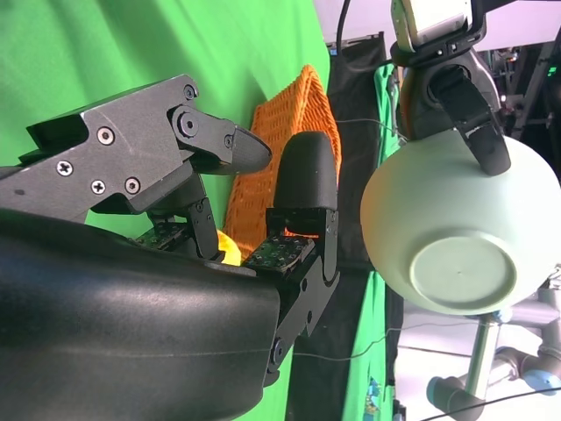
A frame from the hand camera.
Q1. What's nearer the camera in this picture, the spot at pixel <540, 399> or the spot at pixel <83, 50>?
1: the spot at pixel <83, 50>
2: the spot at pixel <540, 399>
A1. 1: the spot at pixel <83, 50>

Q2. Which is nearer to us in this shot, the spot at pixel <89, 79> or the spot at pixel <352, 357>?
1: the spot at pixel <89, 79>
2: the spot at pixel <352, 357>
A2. 1: the spot at pixel <89, 79>

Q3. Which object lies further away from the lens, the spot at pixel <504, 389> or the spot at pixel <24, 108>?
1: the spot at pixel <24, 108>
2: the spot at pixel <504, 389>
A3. 2: the spot at pixel <504, 389>

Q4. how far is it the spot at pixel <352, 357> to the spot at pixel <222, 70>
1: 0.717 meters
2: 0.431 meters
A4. 1: 0.717 meters

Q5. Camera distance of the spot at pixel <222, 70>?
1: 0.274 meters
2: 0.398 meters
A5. 2: 0.398 meters

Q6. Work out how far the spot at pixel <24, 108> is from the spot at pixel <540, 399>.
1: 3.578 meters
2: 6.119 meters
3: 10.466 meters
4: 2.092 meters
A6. 4: 2.092 meters

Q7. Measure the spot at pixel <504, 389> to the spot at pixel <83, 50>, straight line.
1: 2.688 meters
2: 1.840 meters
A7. 2: 1.840 meters

